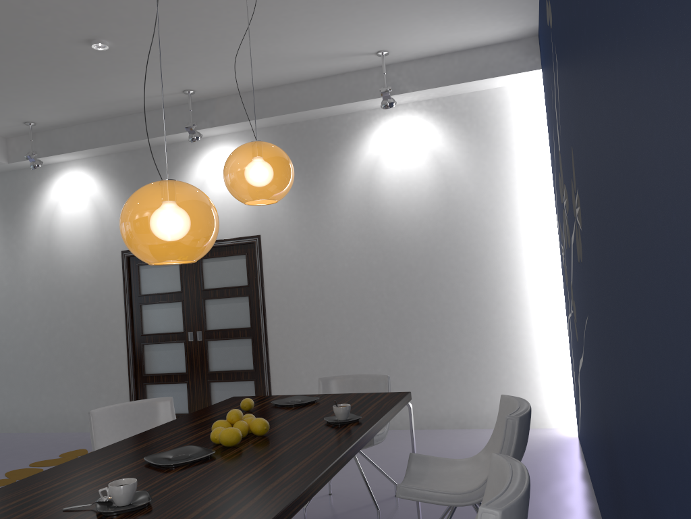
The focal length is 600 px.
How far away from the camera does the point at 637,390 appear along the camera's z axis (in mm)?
1649

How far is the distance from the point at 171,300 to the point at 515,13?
453 cm

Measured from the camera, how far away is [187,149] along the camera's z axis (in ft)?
21.9

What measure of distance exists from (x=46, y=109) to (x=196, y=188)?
4.89m

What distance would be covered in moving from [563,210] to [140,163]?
4786 millimetres

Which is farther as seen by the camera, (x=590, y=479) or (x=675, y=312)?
(x=590, y=479)

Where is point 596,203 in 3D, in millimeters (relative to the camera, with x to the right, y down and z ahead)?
(909, -204, 2163)

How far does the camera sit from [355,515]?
3.69 m

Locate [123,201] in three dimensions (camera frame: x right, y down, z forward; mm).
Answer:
(-2558, -666, 6906)

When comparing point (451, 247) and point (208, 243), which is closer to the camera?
point (208, 243)

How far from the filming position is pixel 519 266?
557 cm

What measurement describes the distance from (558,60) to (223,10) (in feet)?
8.04

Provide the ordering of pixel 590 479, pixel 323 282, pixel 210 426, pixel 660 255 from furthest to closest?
pixel 323 282 > pixel 590 479 > pixel 210 426 > pixel 660 255

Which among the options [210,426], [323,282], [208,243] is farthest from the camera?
[323,282]

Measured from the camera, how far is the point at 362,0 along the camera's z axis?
440 cm

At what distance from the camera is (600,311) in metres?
2.38

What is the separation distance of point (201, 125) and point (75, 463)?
4543mm

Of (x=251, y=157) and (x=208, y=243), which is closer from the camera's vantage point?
(x=208, y=243)

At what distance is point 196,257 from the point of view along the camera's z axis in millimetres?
2201

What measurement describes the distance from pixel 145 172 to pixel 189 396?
101 inches

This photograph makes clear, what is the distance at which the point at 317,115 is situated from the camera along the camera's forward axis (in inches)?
241

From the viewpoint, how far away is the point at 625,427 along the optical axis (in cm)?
198

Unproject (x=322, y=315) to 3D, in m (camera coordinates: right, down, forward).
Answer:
(-0.24, 0.58, 6.14)
